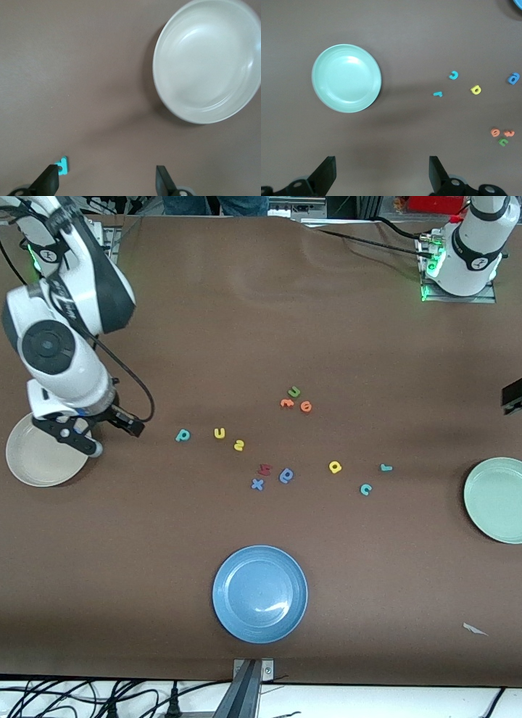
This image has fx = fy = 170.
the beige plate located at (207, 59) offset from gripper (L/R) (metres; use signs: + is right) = 0.16
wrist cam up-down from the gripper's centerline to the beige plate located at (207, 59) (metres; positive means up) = 0.13
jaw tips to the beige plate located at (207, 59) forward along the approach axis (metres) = 0.14
